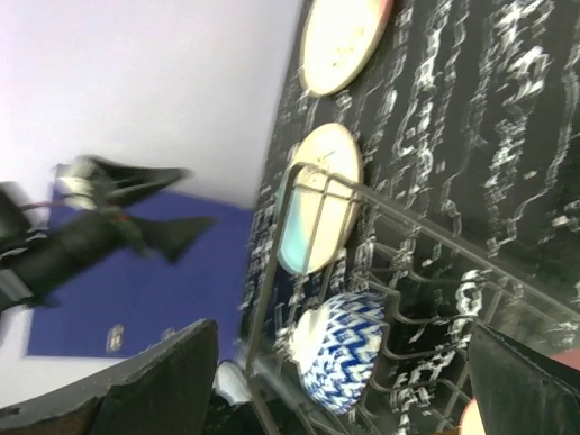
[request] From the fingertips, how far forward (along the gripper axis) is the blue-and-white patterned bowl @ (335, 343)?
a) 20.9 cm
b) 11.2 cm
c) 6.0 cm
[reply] b
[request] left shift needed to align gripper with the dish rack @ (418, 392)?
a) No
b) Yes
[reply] a
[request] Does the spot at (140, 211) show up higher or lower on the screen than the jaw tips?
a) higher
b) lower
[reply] a
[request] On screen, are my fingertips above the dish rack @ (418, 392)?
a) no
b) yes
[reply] b
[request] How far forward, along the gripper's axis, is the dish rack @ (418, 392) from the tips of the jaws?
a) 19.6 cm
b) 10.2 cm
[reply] b
